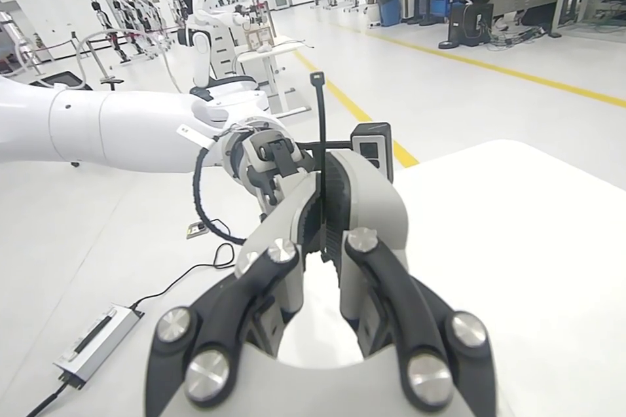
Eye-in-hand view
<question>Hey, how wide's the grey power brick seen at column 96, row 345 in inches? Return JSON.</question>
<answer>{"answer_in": 5.0}</answer>
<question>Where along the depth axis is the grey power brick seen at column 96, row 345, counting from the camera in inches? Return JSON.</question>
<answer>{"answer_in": 42.4}</answer>
